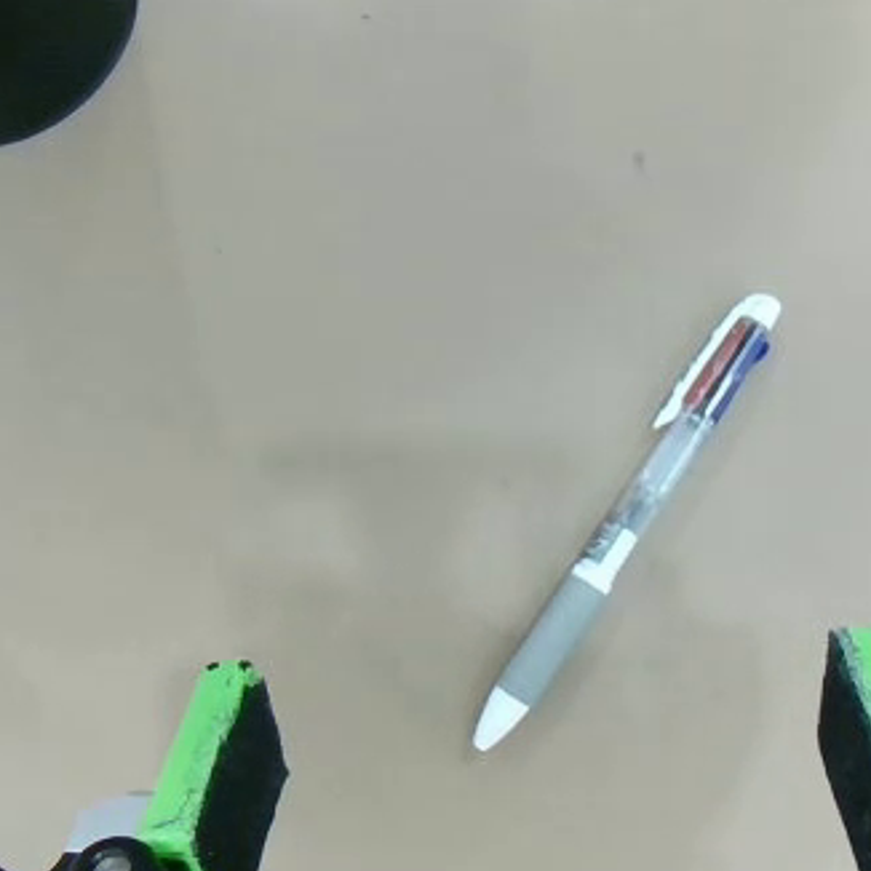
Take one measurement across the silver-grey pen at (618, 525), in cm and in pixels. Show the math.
True span ≈ 14.1 cm
Edges: (476, 746), (769, 295)
Apparent span = √((769 - 476)² + (746 - 295)²) = 538 px
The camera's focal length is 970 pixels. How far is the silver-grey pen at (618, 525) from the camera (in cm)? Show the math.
Depth = focal length · true span / apparent span = 970 · 14.1 / 538 = 25.4 cm
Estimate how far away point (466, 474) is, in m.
0.247
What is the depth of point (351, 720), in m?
0.237
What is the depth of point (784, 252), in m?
0.264
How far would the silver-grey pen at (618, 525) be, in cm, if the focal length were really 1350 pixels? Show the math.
Depth = focal length · true span / apparent span = 1350 · 14.1 / 538 = 35.4 cm
